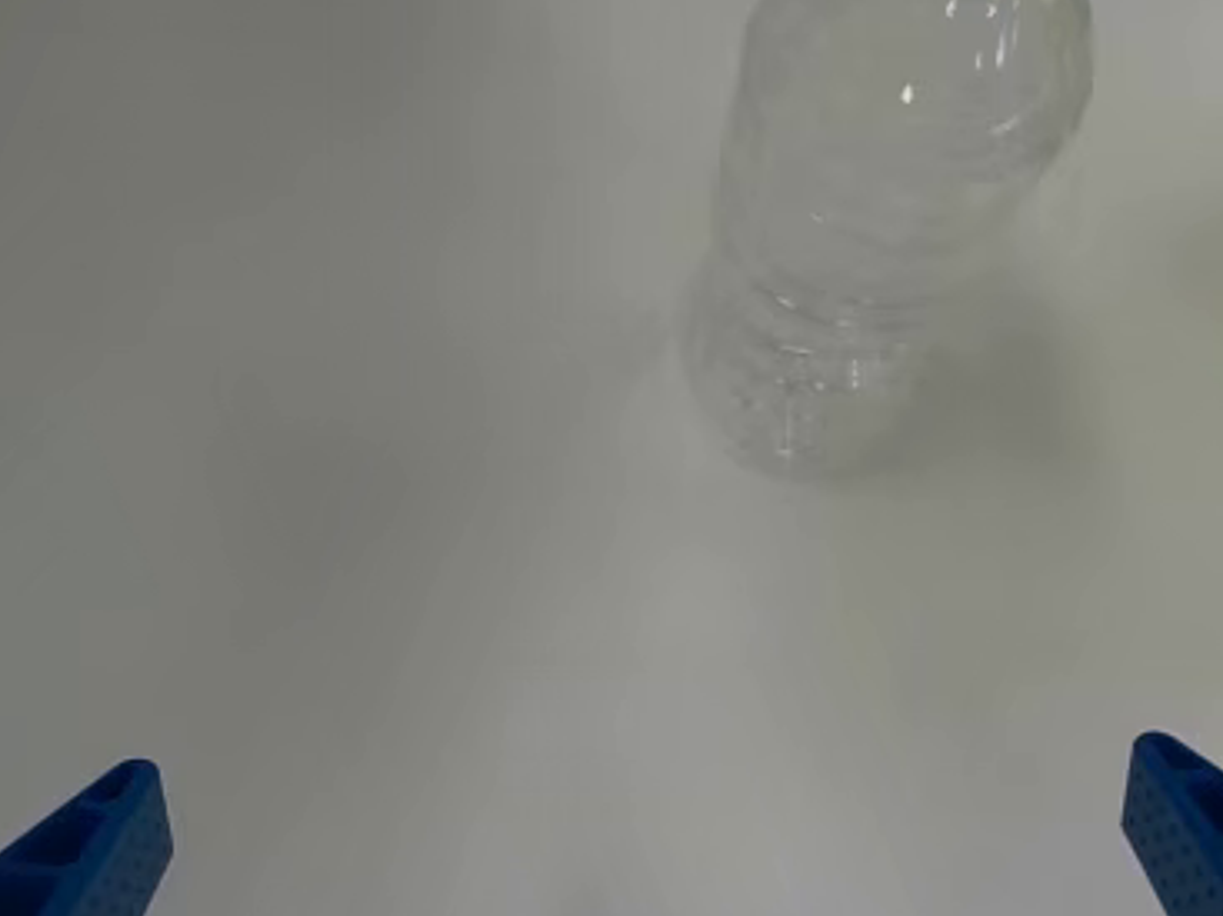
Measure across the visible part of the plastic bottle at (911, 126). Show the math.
Physical size ≈ 5.9 cm
Opposite edges: (746, 34), (1028, 192)
Apparent size = √((1028 − 746)² + (192 − 34)²) = 323 px
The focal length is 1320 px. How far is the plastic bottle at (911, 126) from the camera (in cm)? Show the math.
Distance = focal length × physical size ÷ apparent size = 1320 × 5.9 ÷ 323 = 24.1 cm
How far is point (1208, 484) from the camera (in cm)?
38.0
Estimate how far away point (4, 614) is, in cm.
33.1
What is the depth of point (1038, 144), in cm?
22.9
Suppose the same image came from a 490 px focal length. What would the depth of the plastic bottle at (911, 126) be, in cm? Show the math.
Distance = focal length × physical size ÷ apparent size = 490 × 5.9 ÷ 323 = 9.0 cm
